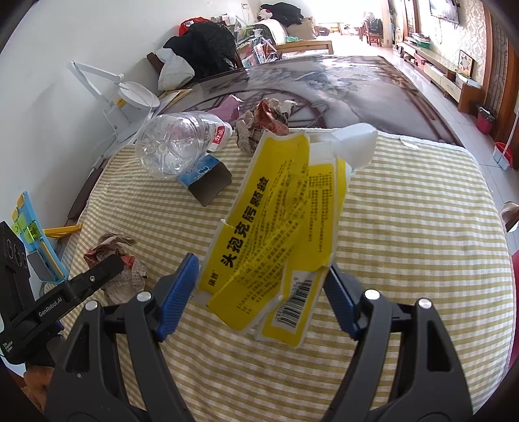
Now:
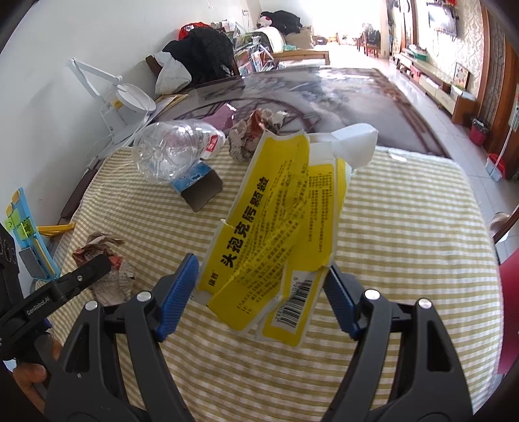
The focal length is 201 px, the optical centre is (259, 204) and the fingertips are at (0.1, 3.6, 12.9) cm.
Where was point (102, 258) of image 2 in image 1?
[114, 258]
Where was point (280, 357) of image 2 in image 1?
[294, 355]
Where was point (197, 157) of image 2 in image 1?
[203, 149]
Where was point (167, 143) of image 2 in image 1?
[171, 136]
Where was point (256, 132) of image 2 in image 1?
[264, 122]
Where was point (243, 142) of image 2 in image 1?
[251, 133]
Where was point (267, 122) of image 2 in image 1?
[274, 111]
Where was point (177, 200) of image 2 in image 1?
[184, 195]
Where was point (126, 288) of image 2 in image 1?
[138, 287]
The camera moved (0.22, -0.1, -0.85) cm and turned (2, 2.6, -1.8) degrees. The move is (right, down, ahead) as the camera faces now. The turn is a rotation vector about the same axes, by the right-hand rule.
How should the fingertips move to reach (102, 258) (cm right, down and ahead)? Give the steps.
Match in image 1: (114, 258)
Lens distortion: too large to triangulate
Depth by eye ≈ 13.9 cm
Right of the camera ≈ -14.7 cm
Down from the camera ≈ 5.1 cm
From the fingertips = (right, down, depth) − fingertips = (-14.7, 5.1, 13.9) − (0.1, 3.6, 12.9) = (-14.8, 1.5, 1.0) cm
Is that point where the fingertips would close? no
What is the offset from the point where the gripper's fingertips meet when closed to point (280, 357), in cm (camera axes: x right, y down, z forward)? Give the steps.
Match in image 1: (294, 355)
Lens distortion: too large to triangulate
Depth by eye ≈ 12.3 cm
Right of the camera ≈ 1.6 cm
Down from the camera ≈ 12.0 cm
From the fingertips = (right, down, depth) − fingertips = (1.6, 12.0, 12.3) − (0.1, 3.6, 12.9) = (1.5, 8.4, -0.6) cm
Is that point where the fingertips would close? no
